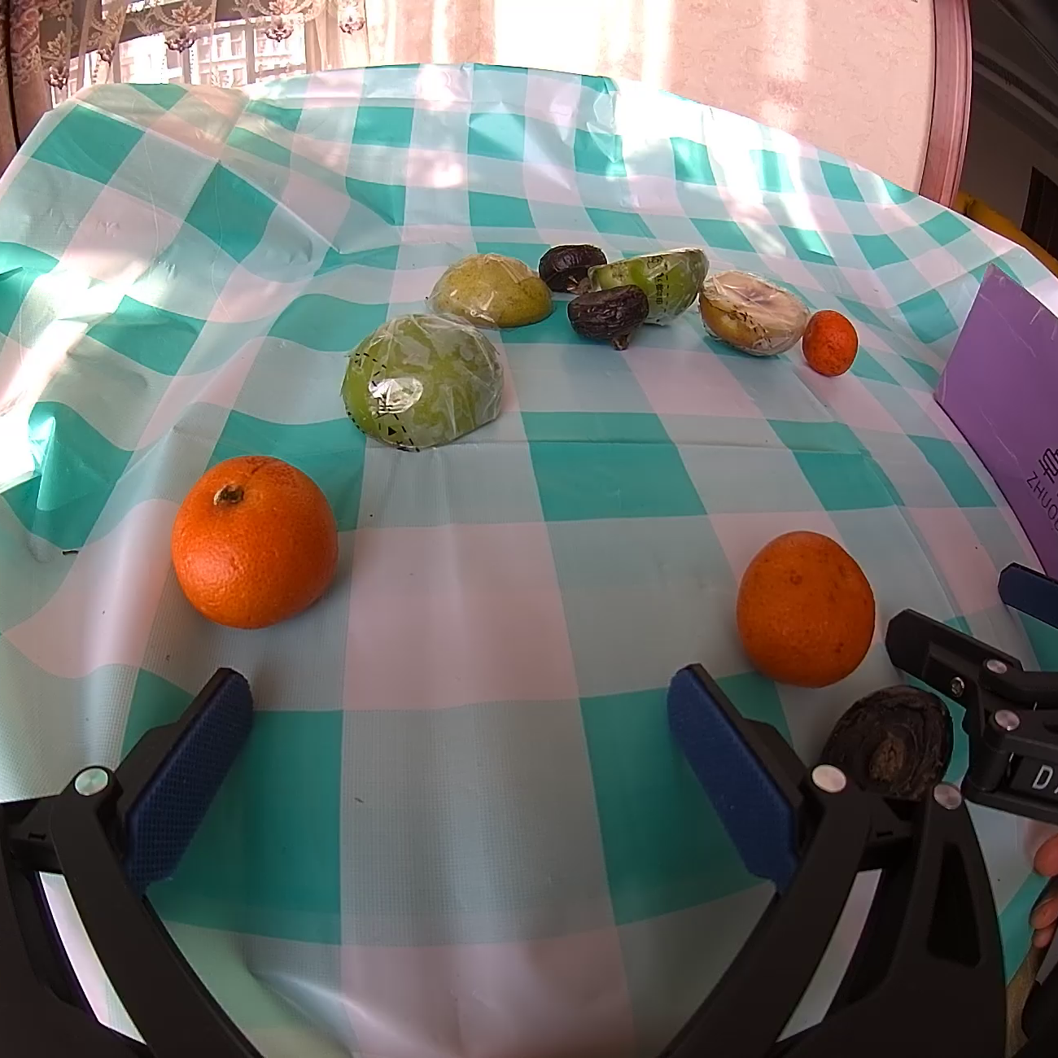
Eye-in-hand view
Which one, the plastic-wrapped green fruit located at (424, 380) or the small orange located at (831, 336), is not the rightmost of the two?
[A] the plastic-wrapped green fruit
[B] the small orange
[A] the plastic-wrapped green fruit

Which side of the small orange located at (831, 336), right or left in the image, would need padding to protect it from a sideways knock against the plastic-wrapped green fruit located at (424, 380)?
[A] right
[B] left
[B] left

